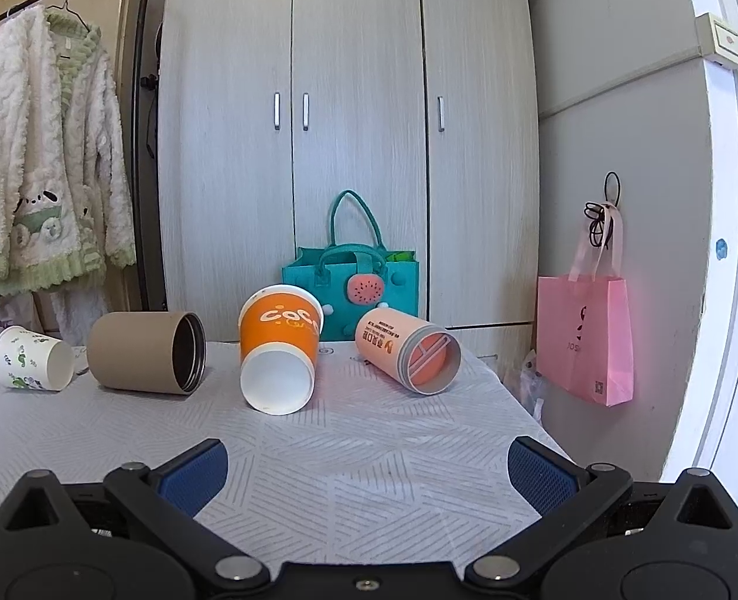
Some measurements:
[request] What's the distance to the surface at 642,87 from the camera position? (in inches) A rough figure will do.
[reply] 27
[request] Between the surface at 590,344 and the surface at 466,179, what's closest to the camera?
[reply] surface at 590,344
[request] closer to camera: the surface at 437,207 or the surface at 100,507?
[reply] surface at 100,507
[request] Give the depth of the surface at 593,429 relative to the camera. (in inches) A rough figure will do.
[reply] 35
[request] How much distance separates the camera from the surface at 536,106? (in inches) A rough figure will do.
[reply] 43
